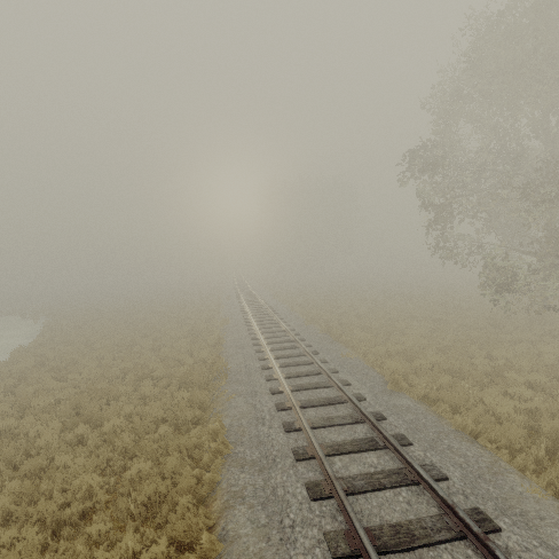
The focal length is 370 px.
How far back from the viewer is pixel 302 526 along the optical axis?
5.48 metres

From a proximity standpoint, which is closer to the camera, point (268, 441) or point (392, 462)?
point (392, 462)

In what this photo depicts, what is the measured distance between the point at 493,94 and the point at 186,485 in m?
24.8

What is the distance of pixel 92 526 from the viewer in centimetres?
599

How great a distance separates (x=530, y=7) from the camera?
18738mm

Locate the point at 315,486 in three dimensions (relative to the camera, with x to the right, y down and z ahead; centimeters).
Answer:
(63, 369, 633)

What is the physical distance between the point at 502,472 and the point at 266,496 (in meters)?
4.44

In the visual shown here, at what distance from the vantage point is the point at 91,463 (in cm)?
783

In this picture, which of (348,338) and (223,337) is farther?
(223,337)

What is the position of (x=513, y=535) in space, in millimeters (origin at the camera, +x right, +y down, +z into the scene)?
(3310, 3642, 5116)

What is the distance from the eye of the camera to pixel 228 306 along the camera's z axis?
32421mm

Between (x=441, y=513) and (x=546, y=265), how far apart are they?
1599cm

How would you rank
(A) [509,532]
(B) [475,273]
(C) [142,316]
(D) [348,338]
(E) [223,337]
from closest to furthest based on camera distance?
(A) [509,532], (D) [348,338], (E) [223,337], (C) [142,316], (B) [475,273]

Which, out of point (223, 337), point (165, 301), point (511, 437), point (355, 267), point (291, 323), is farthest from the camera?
point (355, 267)

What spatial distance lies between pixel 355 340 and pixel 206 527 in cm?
1227

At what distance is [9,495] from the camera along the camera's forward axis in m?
7.27

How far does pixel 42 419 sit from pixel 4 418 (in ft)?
6.40

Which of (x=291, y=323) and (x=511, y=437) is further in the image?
(x=291, y=323)

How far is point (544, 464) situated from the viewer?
23.1 ft

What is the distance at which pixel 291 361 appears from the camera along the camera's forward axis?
1410 cm

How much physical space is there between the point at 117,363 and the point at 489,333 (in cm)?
1718

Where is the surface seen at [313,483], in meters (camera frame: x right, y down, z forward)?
(0.60, 3.68, 6.40)
